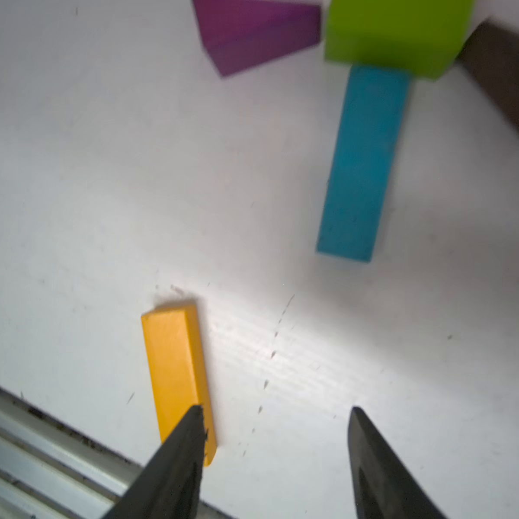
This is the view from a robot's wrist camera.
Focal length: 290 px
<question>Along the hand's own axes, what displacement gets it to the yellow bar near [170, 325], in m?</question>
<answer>left: 0.059; down: 0.020; forward: 0.072</answer>
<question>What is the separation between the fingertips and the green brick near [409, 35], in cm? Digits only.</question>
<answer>16.1</answer>
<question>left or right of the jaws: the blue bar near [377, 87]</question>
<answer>right</answer>
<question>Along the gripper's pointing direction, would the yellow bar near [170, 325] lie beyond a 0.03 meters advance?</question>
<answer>yes</answer>
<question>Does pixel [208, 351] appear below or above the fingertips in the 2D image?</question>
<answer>above</answer>
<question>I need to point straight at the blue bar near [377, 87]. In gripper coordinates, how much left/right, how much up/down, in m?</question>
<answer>right: 0.053; up: 0.094</answer>
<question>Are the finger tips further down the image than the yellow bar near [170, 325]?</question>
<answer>yes</answer>
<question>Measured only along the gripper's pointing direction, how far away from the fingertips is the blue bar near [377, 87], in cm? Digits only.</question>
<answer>10.5</answer>
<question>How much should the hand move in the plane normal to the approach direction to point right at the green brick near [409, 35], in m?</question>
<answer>right: 0.062; up: 0.113</answer>
